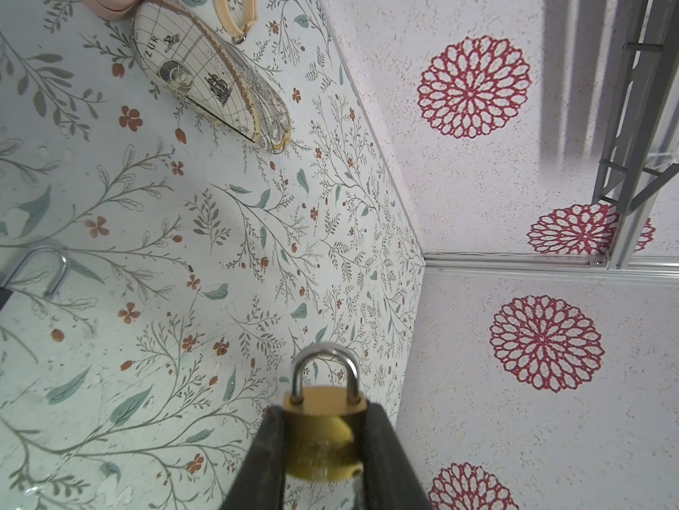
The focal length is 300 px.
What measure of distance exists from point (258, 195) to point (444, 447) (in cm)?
66.0

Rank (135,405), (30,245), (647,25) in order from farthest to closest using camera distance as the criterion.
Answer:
(647,25)
(135,405)
(30,245)

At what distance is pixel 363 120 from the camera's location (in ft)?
1.758

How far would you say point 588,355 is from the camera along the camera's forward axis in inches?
25.71

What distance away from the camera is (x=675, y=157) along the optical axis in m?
0.462

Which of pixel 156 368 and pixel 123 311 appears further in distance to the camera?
pixel 156 368

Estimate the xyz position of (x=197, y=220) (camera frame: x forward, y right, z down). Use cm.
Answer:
(26.7, -12.9, -3.0)

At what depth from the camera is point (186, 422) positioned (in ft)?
0.864

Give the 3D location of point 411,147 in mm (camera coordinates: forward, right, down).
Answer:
(638, 148, -213)

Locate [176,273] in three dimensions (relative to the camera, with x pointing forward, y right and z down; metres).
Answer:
(0.252, -0.139, 0.014)

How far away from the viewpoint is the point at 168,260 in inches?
9.68

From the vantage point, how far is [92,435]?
20.4 centimetres

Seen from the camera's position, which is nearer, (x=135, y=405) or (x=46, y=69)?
(x=46, y=69)

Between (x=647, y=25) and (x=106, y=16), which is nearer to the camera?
(x=106, y=16)

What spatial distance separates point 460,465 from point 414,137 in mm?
647

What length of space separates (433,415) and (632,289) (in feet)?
1.638

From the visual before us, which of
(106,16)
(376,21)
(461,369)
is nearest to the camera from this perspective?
(106,16)

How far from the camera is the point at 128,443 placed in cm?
22.4

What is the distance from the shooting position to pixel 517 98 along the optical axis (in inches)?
19.68

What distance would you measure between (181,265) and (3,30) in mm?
169

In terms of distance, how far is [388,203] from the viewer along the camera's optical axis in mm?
642

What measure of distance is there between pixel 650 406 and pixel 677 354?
10.7cm

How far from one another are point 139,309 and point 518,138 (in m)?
0.624
